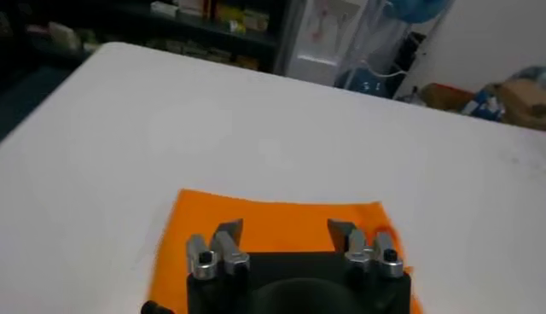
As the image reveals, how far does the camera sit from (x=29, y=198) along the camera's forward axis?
0.287 metres

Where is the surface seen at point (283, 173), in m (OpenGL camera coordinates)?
(0.015, -0.017, -0.397)

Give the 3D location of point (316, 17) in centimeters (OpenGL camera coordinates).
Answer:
(21.4, 71.8, -139.8)

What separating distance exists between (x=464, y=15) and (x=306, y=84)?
5.756 ft

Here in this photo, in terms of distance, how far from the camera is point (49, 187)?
11.82 inches

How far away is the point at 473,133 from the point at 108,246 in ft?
2.371

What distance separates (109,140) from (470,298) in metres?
0.483

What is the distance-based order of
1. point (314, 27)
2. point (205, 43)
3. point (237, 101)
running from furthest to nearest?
point (205, 43)
point (314, 27)
point (237, 101)

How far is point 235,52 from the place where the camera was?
1.830 metres

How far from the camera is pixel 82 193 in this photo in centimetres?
30.4

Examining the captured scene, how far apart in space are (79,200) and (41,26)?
1.918 metres

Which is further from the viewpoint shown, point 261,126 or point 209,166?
point 261,126

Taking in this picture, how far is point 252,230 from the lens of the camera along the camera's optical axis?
12.53 inches

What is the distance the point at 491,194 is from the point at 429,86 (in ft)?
5.977

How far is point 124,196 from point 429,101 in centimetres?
215.5

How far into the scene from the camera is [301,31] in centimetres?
144.0

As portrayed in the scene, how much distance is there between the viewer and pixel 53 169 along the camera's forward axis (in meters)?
0.317

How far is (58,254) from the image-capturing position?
0.256 m

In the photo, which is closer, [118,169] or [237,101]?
[118,169]

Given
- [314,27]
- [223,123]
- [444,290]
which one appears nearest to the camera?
[444,290]

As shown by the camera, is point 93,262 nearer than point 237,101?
Yes

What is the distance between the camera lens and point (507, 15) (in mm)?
1734

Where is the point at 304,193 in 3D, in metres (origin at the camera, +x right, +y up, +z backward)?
(0.042, -0.043, -0.379)
